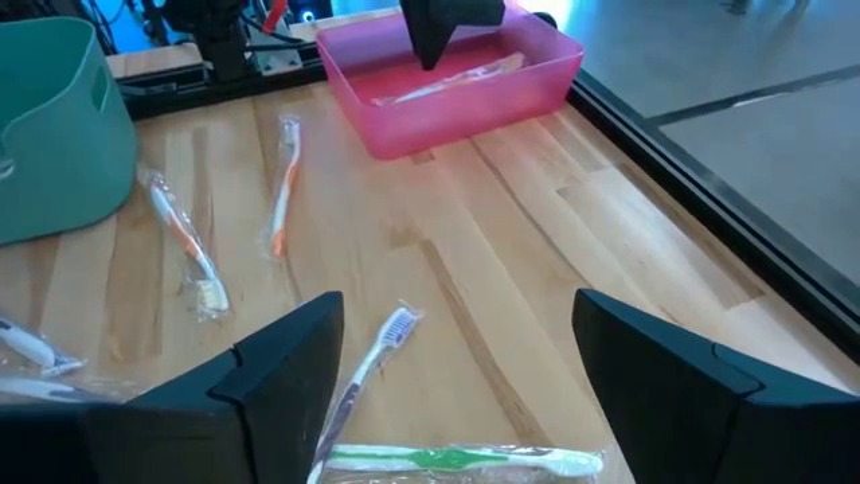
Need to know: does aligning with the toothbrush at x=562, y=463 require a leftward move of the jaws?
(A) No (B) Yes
A
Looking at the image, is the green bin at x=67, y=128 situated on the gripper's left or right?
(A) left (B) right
A
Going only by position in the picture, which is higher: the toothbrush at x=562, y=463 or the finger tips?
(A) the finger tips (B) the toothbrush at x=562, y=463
A
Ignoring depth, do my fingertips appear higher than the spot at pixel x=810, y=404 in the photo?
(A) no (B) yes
B
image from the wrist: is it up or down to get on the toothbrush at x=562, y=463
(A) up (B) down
B
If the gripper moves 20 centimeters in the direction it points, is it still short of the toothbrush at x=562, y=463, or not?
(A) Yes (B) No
B
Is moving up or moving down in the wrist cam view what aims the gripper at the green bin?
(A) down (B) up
B
